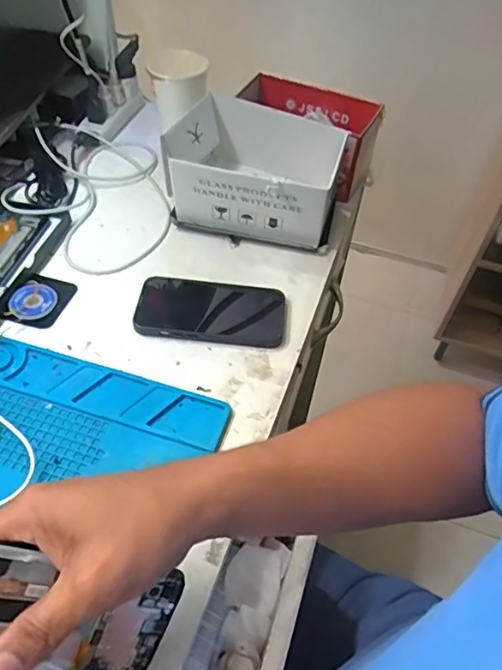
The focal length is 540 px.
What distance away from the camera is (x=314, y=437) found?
35.2cm

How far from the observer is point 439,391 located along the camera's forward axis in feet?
1.250

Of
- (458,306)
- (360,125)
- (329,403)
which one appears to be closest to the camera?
(360,125)

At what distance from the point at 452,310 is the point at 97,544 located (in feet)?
4.196

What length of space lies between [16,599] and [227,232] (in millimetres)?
458

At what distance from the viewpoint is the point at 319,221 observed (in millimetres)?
596

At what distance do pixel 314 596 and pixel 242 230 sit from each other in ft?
1.351

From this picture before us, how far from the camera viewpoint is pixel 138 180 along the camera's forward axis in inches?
28.48

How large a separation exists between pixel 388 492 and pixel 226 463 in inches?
4.46

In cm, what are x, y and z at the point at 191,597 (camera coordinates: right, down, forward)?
(-4.2, 18.7, 38.2)

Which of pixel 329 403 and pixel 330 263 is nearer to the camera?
pixel 330 263

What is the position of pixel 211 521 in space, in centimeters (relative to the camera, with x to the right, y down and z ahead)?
(-2.2, 10.5, 30.2)

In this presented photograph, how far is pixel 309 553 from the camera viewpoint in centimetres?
41.9

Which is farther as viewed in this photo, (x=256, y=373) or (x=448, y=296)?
(x=448, y=296)

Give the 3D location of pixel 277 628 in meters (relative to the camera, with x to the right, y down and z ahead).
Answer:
(0.019, 0.214, 0.391)

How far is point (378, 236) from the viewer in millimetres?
1748

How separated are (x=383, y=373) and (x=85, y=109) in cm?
106.6

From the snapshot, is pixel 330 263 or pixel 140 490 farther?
pixel 330 263

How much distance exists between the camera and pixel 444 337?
1.382 metres

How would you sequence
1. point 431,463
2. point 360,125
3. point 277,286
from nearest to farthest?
point 431,463
point 277,286
point 360,125

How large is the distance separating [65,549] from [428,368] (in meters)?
1.397

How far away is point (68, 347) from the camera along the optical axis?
20.75 inches

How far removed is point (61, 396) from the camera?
480mm
